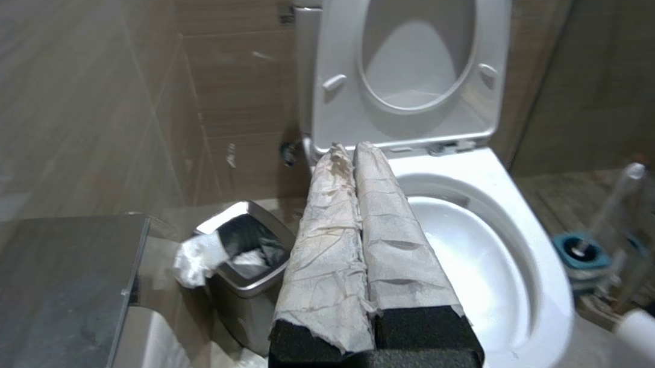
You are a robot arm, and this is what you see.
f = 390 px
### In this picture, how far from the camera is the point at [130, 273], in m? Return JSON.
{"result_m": 0.295}

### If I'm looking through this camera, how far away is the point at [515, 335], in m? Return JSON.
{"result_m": 0.627}

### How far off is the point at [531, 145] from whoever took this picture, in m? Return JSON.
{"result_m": 1.301}

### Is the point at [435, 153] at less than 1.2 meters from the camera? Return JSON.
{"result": true}

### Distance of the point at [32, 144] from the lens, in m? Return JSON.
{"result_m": 0.337}

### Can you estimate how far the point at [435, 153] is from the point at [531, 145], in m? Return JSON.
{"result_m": 0.625}

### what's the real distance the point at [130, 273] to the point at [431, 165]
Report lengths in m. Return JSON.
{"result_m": 0.666}

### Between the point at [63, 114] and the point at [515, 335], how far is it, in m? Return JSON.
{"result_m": 0.690}

